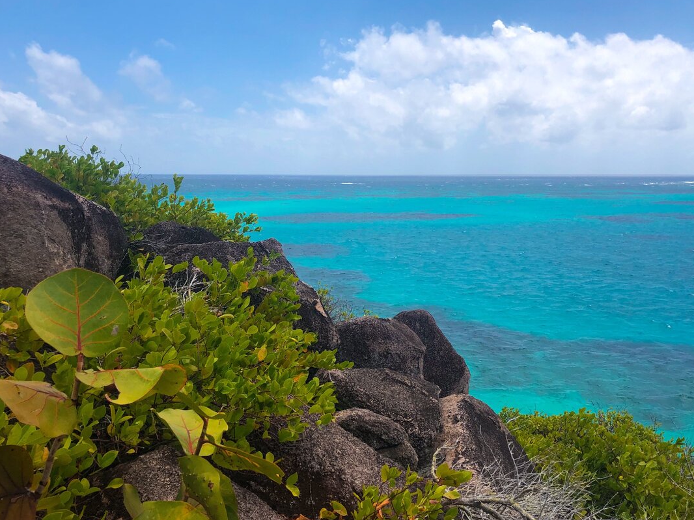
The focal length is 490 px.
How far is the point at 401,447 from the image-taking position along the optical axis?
3.98 m

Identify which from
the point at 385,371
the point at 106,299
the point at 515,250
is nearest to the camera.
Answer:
the point at 106,299

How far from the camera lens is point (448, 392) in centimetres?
815

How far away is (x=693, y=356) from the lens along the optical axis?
18292mm

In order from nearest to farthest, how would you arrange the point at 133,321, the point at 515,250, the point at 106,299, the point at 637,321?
the point at 106,299 → the point at 133,321 → the point at 637,321 → the point at 515,250

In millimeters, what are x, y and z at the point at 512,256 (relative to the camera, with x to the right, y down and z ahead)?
(13413, -311, 39844)

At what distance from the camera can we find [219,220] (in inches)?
292

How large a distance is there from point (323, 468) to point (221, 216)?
17.4 ft

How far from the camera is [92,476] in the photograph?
2079 millimetres

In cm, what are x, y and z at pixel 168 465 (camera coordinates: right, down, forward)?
(-79, 91, 220)

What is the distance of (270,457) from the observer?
2.27 metres

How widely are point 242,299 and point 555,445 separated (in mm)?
4954

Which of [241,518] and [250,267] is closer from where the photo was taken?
[241,518]

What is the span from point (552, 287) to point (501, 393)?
1598cm

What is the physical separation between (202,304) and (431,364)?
631 cm

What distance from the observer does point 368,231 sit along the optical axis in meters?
54.9

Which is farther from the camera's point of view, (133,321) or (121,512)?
(133,321)

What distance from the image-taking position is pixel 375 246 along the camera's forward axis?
43709mm

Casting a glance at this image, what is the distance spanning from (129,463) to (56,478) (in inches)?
19.9

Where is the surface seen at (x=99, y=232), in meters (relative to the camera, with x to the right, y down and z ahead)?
(-2.34, -0.26, 4.67)

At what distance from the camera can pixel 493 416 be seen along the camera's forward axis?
547 cm

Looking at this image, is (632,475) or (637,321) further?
(637,321)

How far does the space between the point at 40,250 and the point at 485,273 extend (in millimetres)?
31537
